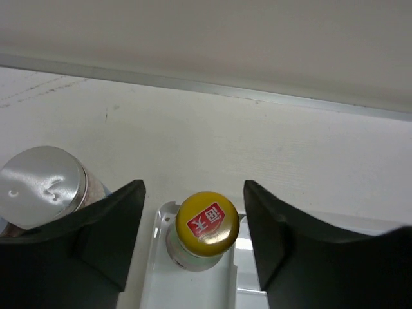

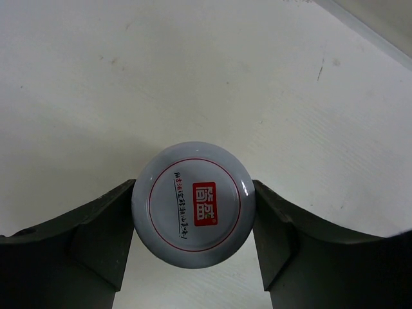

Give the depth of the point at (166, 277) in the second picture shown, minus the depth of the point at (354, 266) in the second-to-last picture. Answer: 15.7 cm
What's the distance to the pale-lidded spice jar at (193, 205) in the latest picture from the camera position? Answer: 11.6 cm
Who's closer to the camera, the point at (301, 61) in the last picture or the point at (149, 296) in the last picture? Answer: the point at (149, 296) in the last picture
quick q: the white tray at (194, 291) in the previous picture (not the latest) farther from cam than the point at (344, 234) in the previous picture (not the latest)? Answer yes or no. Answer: yes
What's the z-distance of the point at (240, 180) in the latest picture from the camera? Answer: 12.0 cm
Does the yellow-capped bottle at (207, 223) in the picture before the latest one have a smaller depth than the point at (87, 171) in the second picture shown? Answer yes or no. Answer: yes
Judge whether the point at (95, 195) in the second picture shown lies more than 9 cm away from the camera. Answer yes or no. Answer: yes
